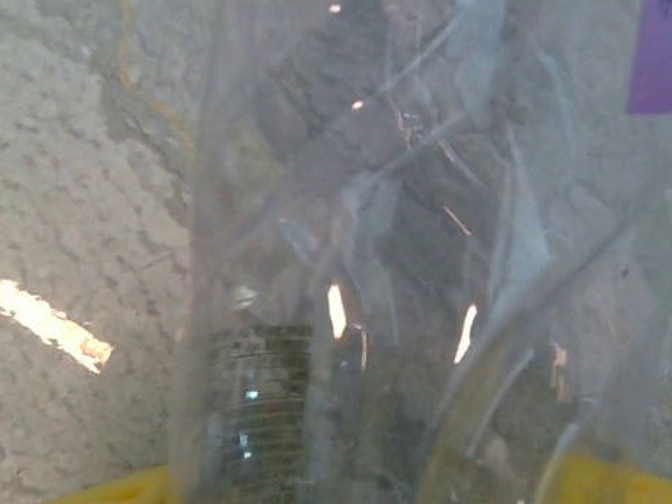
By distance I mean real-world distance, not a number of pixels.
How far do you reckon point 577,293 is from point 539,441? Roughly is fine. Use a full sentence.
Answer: The 3D distance between point 577,293 and point 539,441 comes to 28 mm.
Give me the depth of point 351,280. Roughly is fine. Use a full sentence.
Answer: Measured from the camera, point 351,280 is 95 mm away.
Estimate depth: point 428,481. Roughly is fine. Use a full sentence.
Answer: Point 428,481 is at a depth of 99 mm.
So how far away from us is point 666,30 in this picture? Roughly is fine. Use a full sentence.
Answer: The camera is separated from point 666,30 by 97 mm.
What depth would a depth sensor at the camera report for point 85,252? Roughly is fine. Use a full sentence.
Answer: Point 85,252 appears at a camera distance of 92 mm.
